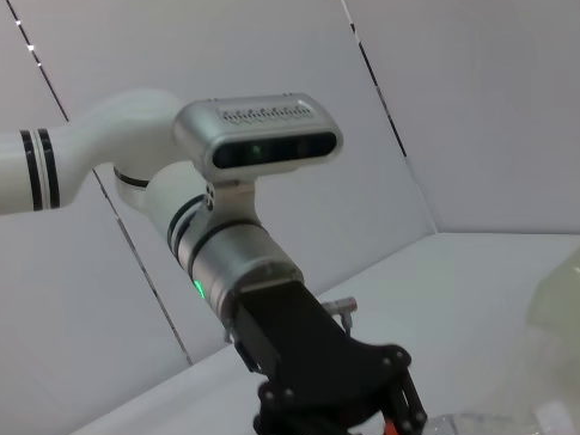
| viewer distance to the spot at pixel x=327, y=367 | 13.7 inches |
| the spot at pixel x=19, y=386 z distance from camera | 34.9 inches |
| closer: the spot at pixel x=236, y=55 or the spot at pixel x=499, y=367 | The spot at pixel x=499, y=367 |
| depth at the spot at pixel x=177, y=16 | 36.9 inches |
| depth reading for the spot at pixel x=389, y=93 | 39.9 inches |
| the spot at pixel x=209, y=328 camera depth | 38.0 inches |
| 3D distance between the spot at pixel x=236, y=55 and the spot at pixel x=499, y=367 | 22.3 inches |
